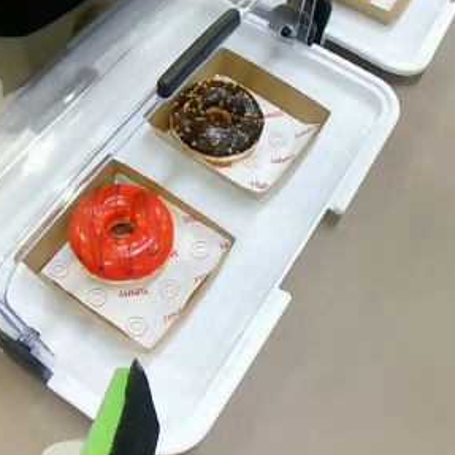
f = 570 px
Is the white paper liner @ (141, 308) less or more of a hazard to an arm working on the right side of the view than to one on the left? less
With the photo rotated by two full turns, is the white paper liner to the right or left of the chocolate donut @ (216, 118)? left
Suppose a camera move to centre the red glazed donut @ (121, 224) is too large. Which side of centre will the red glazed donut @ (121, 224) end up on, left or right? right
Moving a pointer rightward across the image, is the chocolate donut @ (216, 118) reached after the red glazed donut @ (121, 224)? yes
